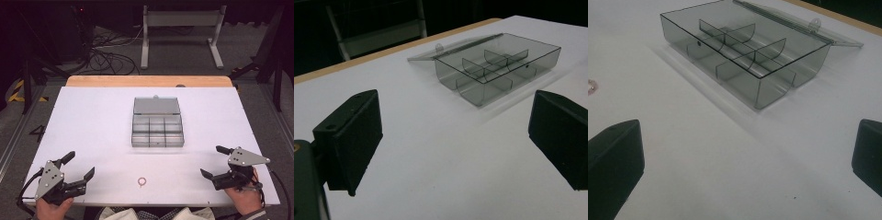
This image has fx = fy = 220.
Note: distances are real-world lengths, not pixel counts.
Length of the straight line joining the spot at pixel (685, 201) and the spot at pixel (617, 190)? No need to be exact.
about 93 millimetres
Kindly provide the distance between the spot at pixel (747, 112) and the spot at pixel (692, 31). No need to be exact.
about 176 millimetres
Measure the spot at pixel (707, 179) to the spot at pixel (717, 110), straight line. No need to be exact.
about 79 millimetres
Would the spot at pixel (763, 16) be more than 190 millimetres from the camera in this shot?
yes
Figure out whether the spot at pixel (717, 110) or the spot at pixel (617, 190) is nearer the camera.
the spot at pixel (617, 190)
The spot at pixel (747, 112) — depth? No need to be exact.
about 225 millimetres
